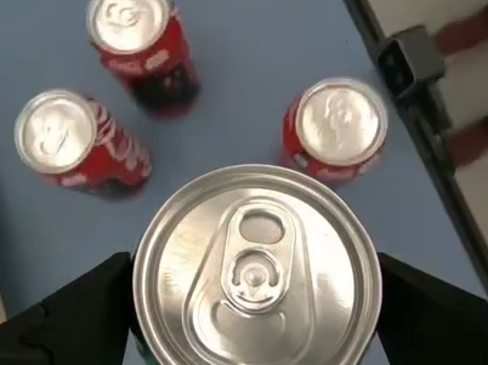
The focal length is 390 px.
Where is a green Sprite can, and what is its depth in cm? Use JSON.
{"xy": [257, 273], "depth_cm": 9.4}
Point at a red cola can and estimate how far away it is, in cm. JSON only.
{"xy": [134, 24], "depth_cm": 25.7}
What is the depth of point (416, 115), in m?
0.35
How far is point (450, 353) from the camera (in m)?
0.07
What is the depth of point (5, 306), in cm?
36.1
